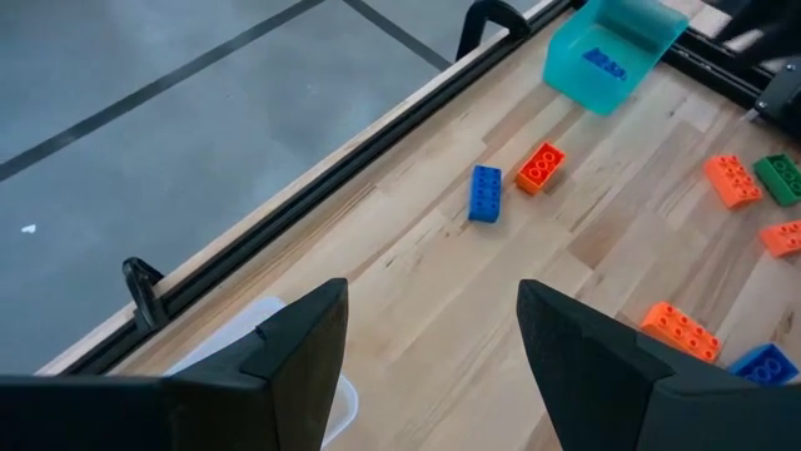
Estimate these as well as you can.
Q1. How far is it, along the gripper's heading, from the fingertips to the red-orange block @ (535,173) (centimetres)? Digits only.
A1. 37.4

Q2. What is the projected distance from the fingertips to the blue brick @ (484,183) along the approach direction (centimetres)? Digits only.
A2. 35.8

Q3. Please report the left/right offset of the red-orange block @ (535,173) from the gripper. [centimetres] Digits only. Positive means left.
A3. -14.3

Q4. Which direction and how far sideways to align the fingertips with the blue brick @ (484,183) (centimetres)? Digits only. Use signs: + is left.
A4. -8.2

